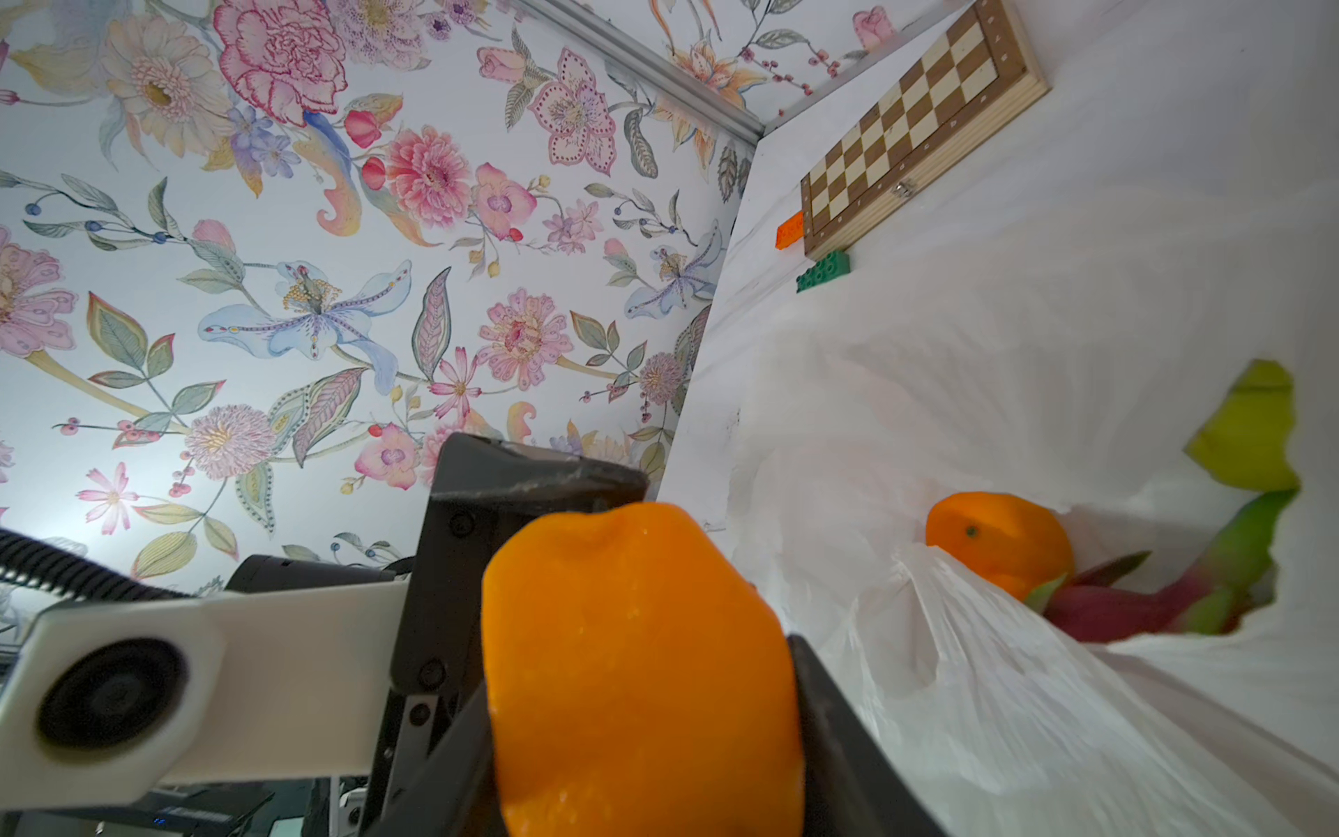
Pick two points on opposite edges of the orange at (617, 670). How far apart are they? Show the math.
Physical span ≈ 5.1 cm
Endpoints: (485, 670), (792, 670)
Apparent span = 792 − 485 = 307 px
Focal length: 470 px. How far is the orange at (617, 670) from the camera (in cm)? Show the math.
Depth = focal length × physical span ÷ apparent span = 470 × 5.1 ÷ 307 = 7.8 cm
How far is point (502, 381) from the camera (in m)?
0.76
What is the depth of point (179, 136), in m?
0.58
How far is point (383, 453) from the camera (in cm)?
70.8
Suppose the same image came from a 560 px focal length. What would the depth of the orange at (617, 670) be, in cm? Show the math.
Depth = focal length × physical span ÷ apparent span = 560 × 5.1 ÷ 307 = 9.3 cm
